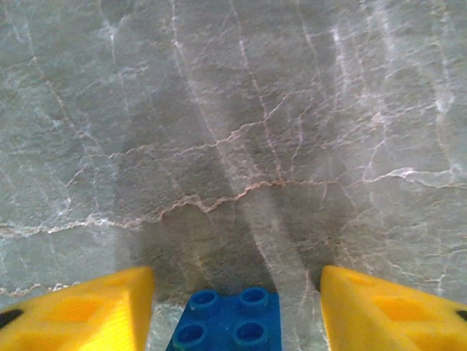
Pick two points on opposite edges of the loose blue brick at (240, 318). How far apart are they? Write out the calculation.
True size ≈ 3.1 cm
Edge pixels: (180, 318), (280, 318)
Size in the image = 280 - 180 = 100 px
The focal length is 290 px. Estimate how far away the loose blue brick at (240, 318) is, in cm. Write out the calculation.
Distance from the camera = focal length * true size / size in the image = 290 * 3.1 / 100 = 9.0 cm
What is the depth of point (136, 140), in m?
0.092
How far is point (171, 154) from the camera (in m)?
0.092
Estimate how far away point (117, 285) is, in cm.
7.7
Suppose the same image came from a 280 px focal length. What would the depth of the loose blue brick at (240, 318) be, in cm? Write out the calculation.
Distance from the camera = focal length * true size / size in the image = 280 * 3.1 / 100 = 8.7 cm
